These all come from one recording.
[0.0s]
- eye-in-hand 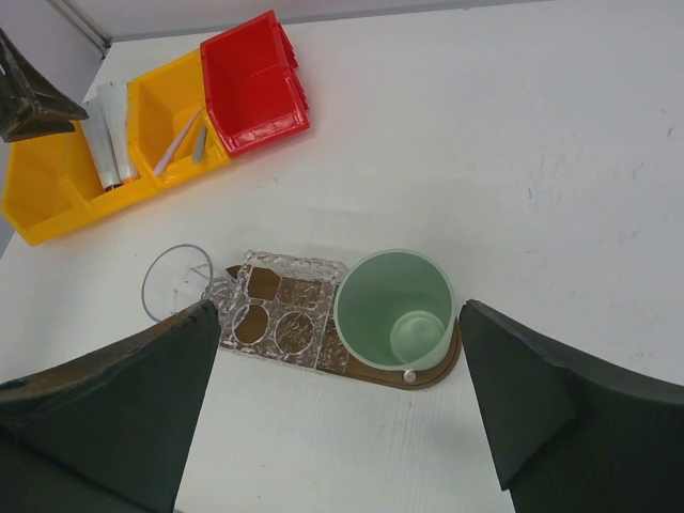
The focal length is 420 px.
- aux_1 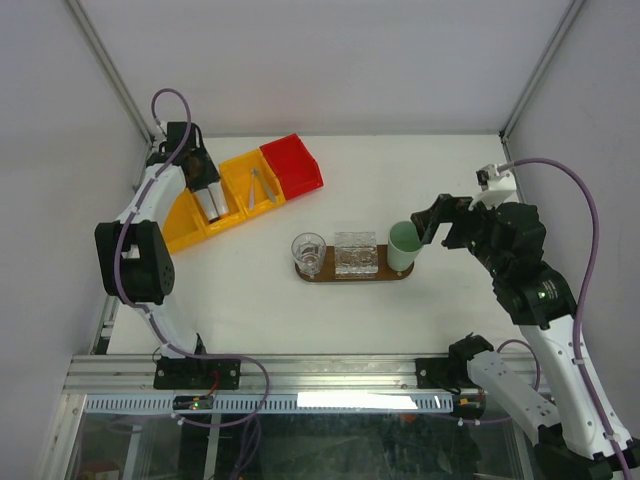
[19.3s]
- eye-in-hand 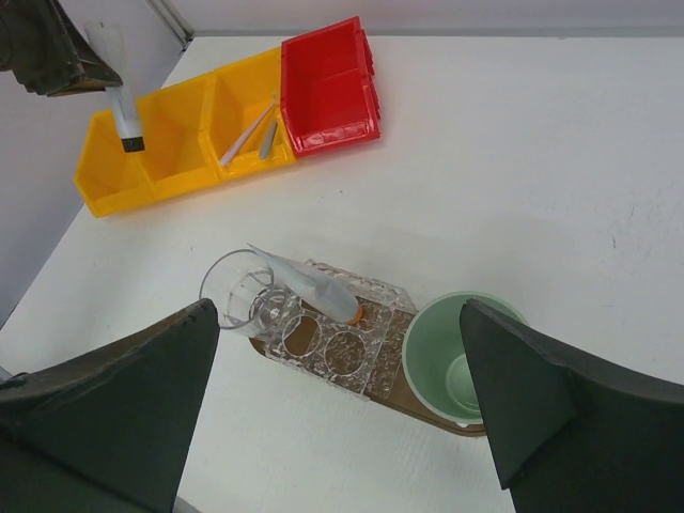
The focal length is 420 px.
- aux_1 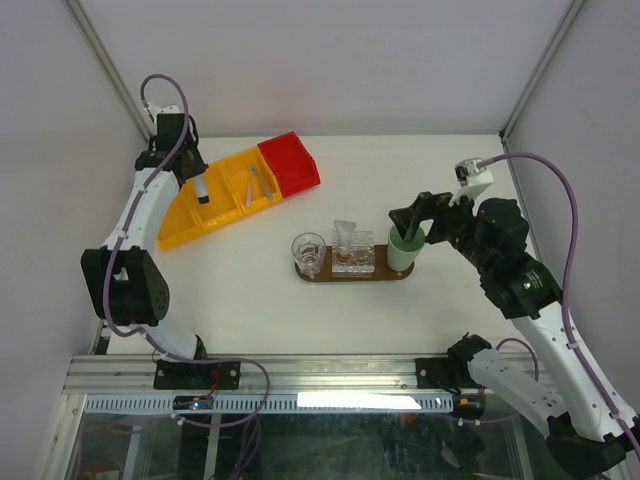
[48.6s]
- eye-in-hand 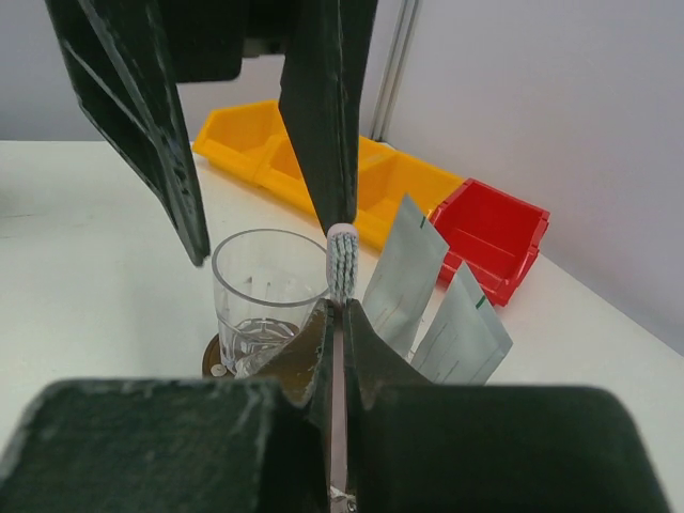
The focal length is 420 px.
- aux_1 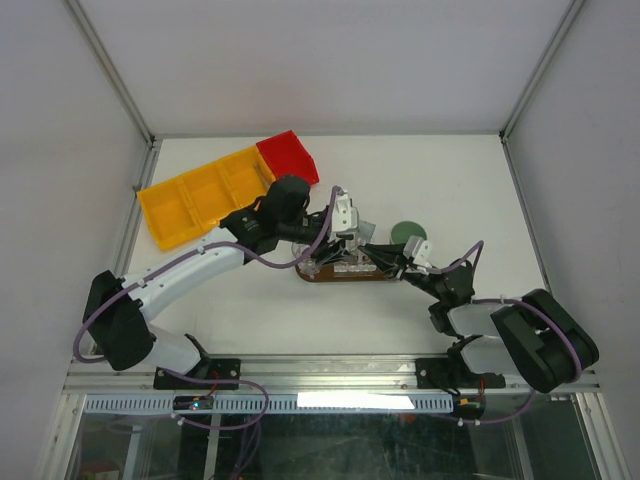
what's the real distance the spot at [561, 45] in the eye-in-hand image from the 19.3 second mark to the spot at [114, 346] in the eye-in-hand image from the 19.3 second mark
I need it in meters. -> Approximately 0.640 metres.
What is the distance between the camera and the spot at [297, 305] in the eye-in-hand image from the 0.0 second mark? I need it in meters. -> Approximately 0.453 metres.
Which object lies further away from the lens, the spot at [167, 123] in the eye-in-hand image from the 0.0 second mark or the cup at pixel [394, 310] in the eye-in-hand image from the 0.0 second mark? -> The spot at [167, 123] in the eye-in-hand image from the 0.0 second mark.
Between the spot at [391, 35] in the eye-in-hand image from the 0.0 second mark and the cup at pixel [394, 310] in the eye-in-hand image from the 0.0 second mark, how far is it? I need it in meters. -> Approximately 0.429 metres.
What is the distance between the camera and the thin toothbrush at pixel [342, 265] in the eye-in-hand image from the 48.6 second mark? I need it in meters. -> Approximately 0.128 metres.
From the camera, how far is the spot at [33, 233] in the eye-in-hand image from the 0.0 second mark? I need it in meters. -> Approximately 0.628 metres.
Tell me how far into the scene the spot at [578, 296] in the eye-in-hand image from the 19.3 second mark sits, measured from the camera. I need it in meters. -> Approximately 0.407 metres.
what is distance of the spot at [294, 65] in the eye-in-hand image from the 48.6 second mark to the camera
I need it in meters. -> Approximately 0.150 metres.
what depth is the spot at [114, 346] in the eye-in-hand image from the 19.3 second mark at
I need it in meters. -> Approximately 0.097 metres.
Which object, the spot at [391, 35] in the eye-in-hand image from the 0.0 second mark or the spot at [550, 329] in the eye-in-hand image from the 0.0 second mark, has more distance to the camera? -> The spot at [391, 35] in the eye-in-hand image from the 0.0 second mark.
